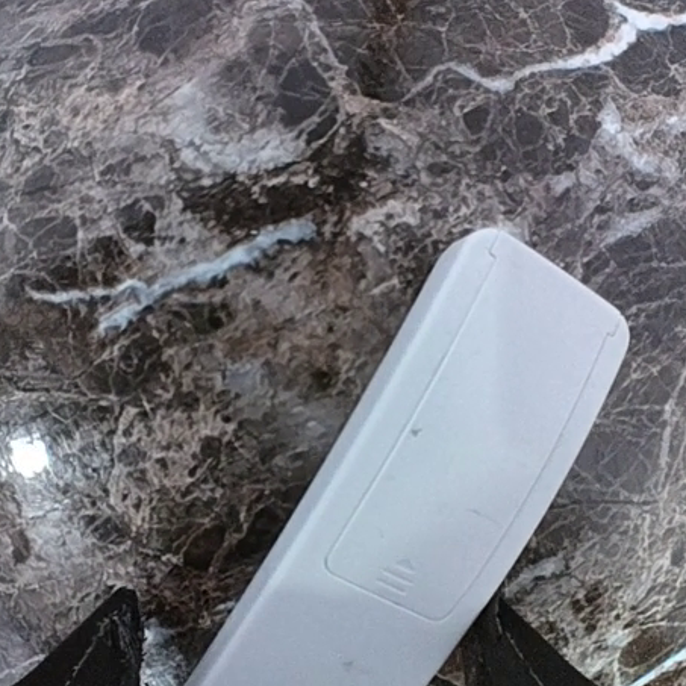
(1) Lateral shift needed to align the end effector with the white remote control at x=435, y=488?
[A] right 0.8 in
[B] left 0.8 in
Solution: [A] right 0.8 in
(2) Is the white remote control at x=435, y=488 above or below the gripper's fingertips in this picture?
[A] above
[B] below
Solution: [A] above
